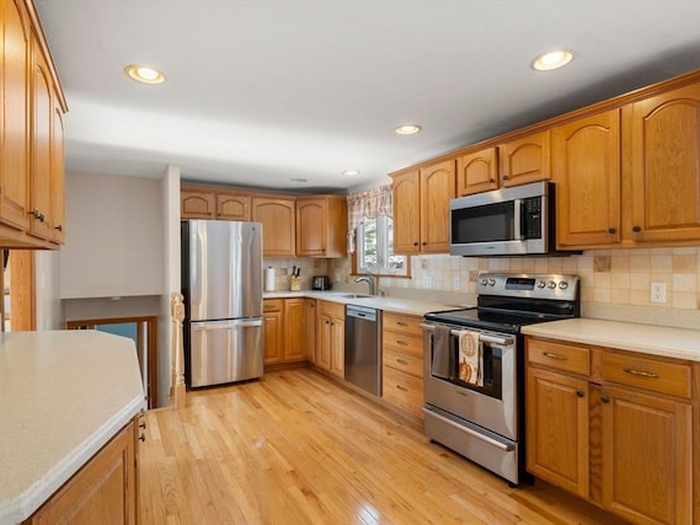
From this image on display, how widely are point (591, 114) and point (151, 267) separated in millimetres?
4543

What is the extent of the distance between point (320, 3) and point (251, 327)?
132 inches

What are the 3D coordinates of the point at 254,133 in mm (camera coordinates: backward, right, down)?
(-2983, -713, -957)

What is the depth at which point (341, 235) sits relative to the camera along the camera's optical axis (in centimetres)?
506

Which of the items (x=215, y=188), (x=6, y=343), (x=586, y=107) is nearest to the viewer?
(x=6, y=343)

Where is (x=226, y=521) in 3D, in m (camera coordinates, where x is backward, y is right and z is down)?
(-1.96, -0.60, 1.27)

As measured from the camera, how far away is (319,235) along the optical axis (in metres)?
5.00

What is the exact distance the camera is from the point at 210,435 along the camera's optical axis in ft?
9.63

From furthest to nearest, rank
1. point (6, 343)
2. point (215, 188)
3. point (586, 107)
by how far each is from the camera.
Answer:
1. point (215, 188)
2. point (586, 107)
3. point (6, 343)

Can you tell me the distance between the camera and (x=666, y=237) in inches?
77.0

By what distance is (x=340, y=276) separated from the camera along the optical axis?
5.22 m

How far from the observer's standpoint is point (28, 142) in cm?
140

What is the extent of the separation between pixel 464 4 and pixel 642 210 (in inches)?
53.6

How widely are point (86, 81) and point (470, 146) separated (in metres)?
2.41

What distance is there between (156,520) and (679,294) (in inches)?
115

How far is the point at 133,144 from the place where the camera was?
3.25 m

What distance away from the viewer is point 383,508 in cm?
208

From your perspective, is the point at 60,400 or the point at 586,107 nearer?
the point at 60,400

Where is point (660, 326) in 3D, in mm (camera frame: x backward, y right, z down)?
(-2213, 1688, 349)

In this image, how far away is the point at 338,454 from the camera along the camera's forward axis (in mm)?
2671

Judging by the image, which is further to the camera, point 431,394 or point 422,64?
point 431,394

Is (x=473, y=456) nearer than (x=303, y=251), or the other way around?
(x=473, y=456)

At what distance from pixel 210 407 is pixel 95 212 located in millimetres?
2604
